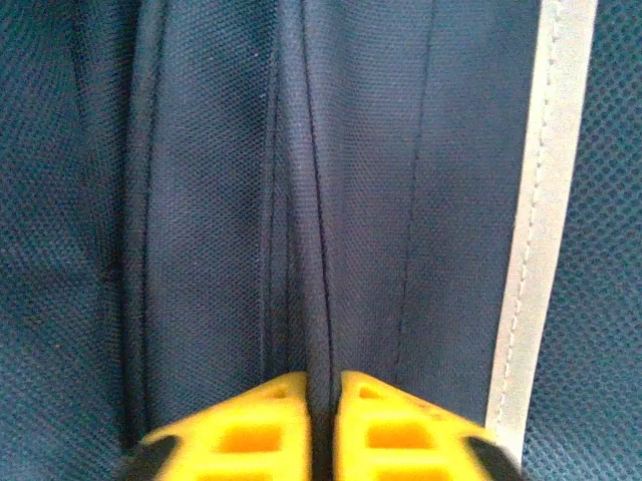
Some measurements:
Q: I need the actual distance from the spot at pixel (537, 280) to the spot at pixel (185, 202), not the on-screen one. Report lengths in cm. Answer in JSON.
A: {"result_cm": 9.5}
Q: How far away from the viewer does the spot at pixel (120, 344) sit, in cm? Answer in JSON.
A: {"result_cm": 10.1}
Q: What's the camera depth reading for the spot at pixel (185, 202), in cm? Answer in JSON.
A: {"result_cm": 9.5}
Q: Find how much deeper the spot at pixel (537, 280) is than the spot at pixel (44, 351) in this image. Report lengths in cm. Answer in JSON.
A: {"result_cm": 2.1}
